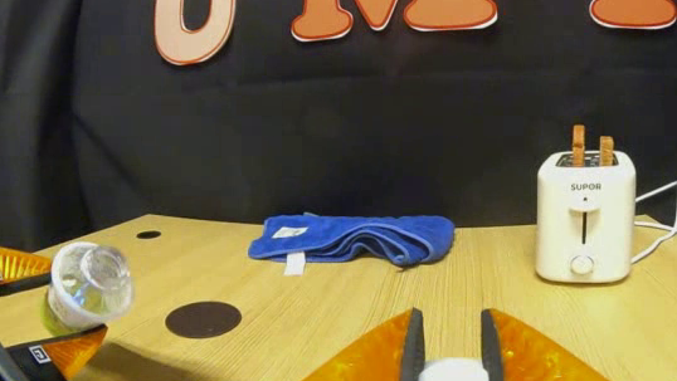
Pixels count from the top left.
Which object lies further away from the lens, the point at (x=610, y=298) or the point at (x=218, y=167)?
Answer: The point at (x=218, y=167)
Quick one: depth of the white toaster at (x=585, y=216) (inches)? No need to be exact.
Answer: 15 inches
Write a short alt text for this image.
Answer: Robot grippers at a wooden table with a clear container, a blue cloth and a white toaster holding bread.
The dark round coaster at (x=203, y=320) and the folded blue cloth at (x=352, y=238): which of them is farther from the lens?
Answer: The folded blue cloth
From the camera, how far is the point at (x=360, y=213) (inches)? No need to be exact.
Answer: 31 inches
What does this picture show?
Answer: Orange and black grippers are over a light wooden table, one holding a clear plastic container, with a folded blue cloth and a white toaster in front of a black backdrop.
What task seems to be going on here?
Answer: A gripper at the left seems to be holding or moving a clear plastic cup-like container.
